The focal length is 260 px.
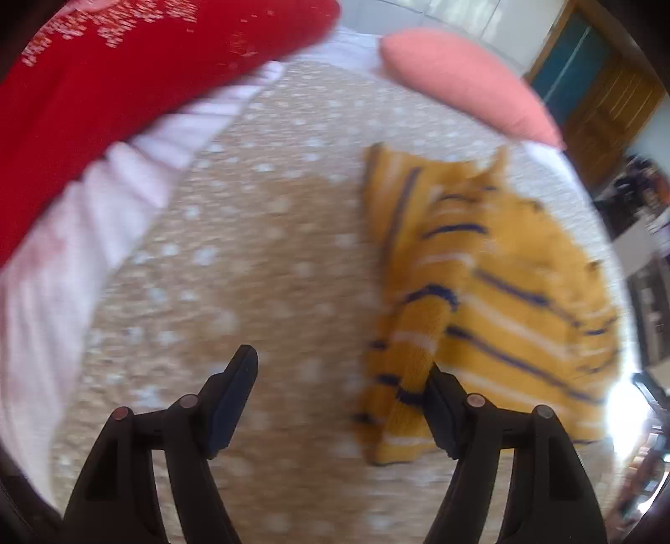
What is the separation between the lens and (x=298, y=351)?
136 millimetres

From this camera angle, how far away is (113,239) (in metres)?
0.14

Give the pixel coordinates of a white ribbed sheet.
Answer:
[84, 234]

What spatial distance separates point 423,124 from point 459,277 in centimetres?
28.0

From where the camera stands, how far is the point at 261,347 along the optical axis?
0.13m

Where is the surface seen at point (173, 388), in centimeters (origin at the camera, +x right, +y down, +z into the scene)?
(-8.4, 5.7, 10.9)

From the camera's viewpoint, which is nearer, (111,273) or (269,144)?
(111,273)

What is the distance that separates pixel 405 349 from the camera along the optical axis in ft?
0.34

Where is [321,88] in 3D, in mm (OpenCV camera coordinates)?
(-13, -253, 270)

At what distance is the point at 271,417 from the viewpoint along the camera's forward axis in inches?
4.57

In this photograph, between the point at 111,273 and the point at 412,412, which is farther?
the point at 111,273

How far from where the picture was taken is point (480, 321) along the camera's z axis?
12.5 centimetres

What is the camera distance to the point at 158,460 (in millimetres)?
87

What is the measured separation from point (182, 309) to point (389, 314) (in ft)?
0.40

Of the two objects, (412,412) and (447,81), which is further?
(447,81)

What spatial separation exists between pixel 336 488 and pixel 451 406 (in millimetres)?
84

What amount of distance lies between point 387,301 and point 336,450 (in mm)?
94

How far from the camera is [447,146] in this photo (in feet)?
0.90
